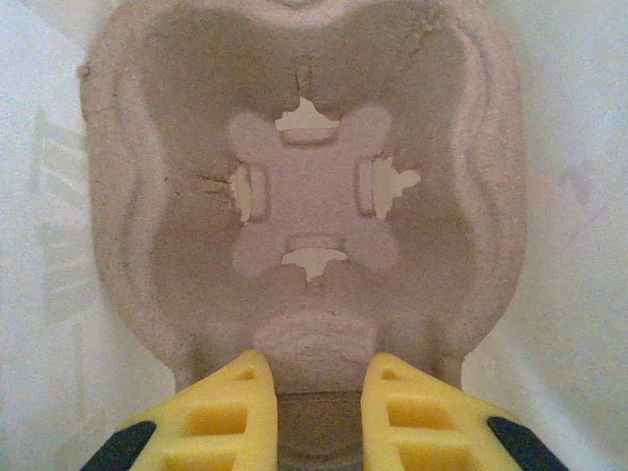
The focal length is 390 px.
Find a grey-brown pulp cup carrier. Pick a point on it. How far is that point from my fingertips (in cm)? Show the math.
Where the fingertips would meet: at (321, 378), depth ~ 9.4 cm
Grey-brown pulp cup carrier: at (314, 196), depth ~ 13.1 cm
Ahead = object depth - fingertip depth = 13.1 - 9.4 = 3.7 cm
Right of the fingertips ~ -0.2 cm
Down from the fingertips ~ -4.8 cm
Distance = sqrt(ahead**2 + right**2 + down**2) = sqrt(3.7**2 + (-0.2)**2 + (-4.8)**2) = 6.1 cm
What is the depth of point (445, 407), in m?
0.066
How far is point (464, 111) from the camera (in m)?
0.094
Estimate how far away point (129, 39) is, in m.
0.093
